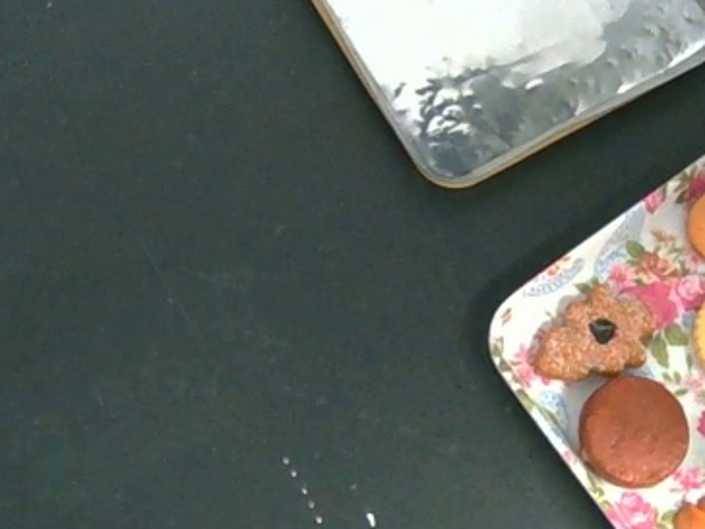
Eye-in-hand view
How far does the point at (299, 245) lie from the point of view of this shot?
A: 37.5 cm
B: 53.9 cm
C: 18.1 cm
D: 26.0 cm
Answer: A: 37.5 cm
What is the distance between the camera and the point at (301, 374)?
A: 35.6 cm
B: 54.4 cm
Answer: A: 35.6 cm
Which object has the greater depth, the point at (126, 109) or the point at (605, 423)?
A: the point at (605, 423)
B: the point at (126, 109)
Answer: B: the point at (126, 109)
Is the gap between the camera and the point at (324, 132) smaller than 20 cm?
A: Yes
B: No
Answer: B: No
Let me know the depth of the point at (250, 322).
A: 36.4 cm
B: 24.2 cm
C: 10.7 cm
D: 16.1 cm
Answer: A: 36.4 cm
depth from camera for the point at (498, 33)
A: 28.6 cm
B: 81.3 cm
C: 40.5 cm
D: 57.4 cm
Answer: C: 40.5 cm
